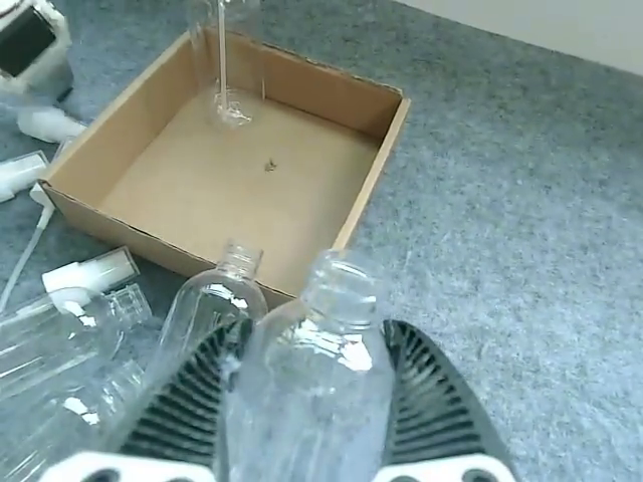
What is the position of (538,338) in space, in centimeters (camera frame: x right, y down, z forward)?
(11.4, 5.4, 25.4)

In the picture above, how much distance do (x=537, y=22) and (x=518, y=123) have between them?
0.11 metres

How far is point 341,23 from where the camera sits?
38.8 centimetres

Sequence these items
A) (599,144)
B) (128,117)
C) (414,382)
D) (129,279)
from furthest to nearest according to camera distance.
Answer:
(599,144), (128,117), (129,279), (414,382)

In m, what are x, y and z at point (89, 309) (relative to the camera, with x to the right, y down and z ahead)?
(-0.120, 0.033, 0.224)

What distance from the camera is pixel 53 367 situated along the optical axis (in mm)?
218

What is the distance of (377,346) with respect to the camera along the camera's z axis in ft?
0.36

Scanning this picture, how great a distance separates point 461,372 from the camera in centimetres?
24.0

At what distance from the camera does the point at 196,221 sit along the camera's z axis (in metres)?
0.27

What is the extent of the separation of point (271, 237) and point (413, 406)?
190 millimetres

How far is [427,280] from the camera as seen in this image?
0.872ft

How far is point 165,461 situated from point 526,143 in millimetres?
330

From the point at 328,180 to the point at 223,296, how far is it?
0.425 feet

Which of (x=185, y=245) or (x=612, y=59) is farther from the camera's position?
(x=612, y=59)

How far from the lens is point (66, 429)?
19.1cm

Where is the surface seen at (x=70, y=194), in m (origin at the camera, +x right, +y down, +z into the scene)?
(-0.139, -0.025, 0.241)

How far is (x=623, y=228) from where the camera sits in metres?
0.30

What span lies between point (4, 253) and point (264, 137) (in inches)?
6.53

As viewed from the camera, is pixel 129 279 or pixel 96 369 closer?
pixel 96 369

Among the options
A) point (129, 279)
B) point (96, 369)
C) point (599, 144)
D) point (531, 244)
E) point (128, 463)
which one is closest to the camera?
point (128, 463)

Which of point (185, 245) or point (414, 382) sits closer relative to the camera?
point (414, 382)

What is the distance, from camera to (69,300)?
223 mm

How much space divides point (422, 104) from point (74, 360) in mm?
281
